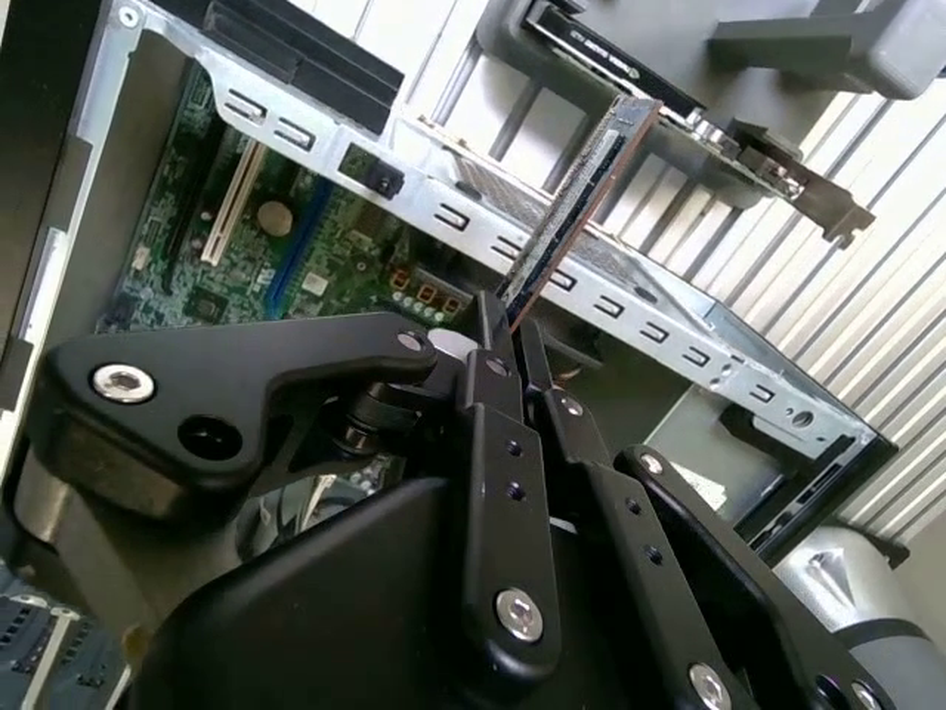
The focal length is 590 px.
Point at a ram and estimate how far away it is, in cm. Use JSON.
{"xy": [569, 207], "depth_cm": 14.3}
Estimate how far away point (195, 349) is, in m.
0.078
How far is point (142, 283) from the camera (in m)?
0.348
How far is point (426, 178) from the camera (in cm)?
18.5
